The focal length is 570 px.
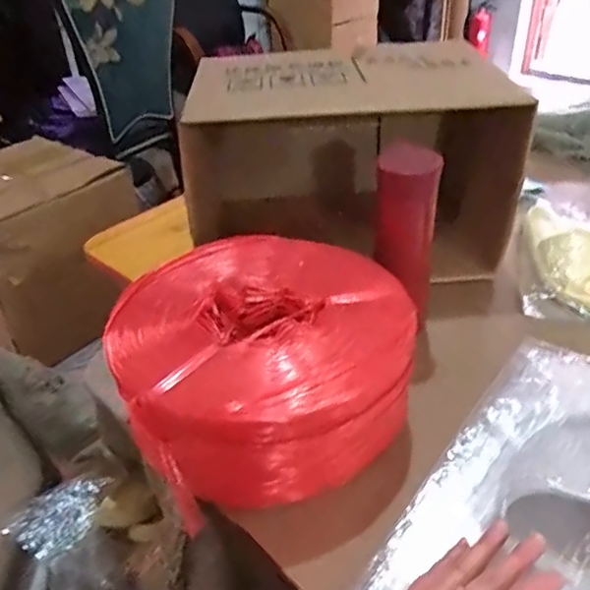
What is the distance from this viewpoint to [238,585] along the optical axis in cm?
55.7

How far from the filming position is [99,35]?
160.5 cm

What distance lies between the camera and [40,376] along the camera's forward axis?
0.854 metres

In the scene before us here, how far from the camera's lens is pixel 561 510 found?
41.7cm

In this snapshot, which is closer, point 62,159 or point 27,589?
point 27,589

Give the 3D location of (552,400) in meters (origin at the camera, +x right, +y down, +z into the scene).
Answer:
(0.241, 0.099, 0.531)

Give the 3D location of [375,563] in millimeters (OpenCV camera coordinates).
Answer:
(64, 216, 455)

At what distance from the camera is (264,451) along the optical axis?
0.477m

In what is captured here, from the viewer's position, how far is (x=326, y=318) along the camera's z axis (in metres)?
0.533

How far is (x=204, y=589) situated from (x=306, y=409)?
23.4 cm

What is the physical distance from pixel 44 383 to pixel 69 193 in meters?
0.817

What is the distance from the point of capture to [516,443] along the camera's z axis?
0.514 m

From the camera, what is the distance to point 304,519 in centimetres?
52.0

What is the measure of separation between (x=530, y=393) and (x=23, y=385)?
27.02 inches

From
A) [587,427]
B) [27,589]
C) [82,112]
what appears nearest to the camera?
[587,427]

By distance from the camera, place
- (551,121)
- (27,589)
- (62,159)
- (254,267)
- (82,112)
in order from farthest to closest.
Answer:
(82,112) > (62,159) > (551,121) > (27,589) > (254,267)

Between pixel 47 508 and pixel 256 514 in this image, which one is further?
pixel 47 508

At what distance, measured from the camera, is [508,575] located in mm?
397

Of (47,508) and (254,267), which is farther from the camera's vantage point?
(47,508)

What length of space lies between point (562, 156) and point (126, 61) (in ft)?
4.293

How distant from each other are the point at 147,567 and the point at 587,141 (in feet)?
3.697

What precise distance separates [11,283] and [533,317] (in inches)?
51.40

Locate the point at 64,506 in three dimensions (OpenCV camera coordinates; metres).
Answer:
(-0.319, 0.293, 0.782)
